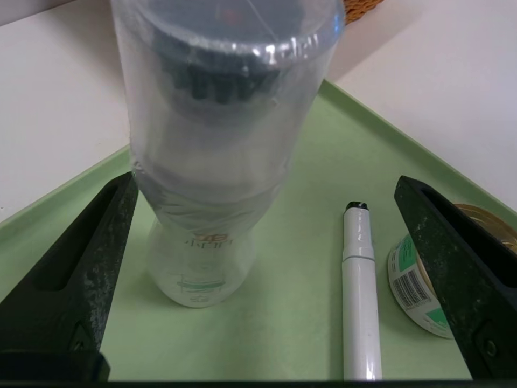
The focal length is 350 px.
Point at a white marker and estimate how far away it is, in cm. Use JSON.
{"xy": [360, 297], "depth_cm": 17.4}
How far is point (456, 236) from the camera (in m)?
0.09
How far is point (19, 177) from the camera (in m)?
0.20
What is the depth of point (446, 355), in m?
0.18
